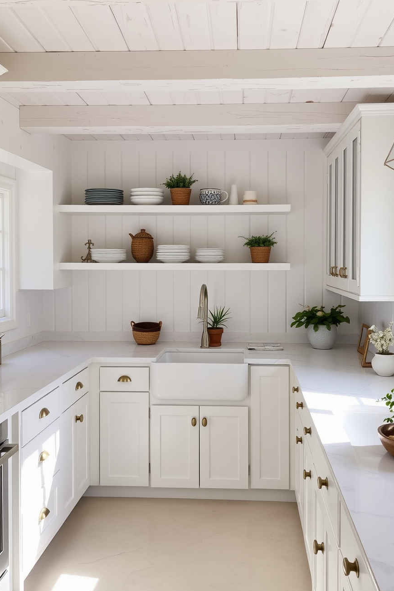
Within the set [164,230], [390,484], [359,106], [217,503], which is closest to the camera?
[390,484]

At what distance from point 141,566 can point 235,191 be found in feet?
7.75

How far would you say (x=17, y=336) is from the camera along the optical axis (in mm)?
3519

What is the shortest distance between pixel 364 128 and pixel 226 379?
1577 mm

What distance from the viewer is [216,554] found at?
2686 mm

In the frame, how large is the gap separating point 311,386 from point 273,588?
3.05ft

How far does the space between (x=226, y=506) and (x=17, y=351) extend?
5.46ft

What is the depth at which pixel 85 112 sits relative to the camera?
2979mm

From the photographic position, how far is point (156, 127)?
2.95 m

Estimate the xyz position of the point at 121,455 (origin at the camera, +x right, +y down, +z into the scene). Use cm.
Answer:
(-47, 99, 328)

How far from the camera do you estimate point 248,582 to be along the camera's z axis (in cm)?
245

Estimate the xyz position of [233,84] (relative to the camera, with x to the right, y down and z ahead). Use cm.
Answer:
(15, -89, 223)

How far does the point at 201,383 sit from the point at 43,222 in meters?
1.48

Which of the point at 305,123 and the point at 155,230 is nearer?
the point at 305,123

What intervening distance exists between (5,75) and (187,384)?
6.22 ft

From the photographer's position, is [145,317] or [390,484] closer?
[390,484]

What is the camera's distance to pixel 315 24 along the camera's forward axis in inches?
75.5

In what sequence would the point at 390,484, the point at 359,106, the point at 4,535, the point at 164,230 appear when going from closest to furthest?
1. the point at 390,484
2. the point at 4,535
3. the point at 359,106
4. the point at 164,230

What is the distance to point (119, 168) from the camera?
389 cm

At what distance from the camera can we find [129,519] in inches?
121

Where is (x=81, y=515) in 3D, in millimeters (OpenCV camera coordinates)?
(-685, 1304, 3138)

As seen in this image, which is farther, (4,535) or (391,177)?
(391,177)

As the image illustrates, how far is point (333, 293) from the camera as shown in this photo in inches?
149
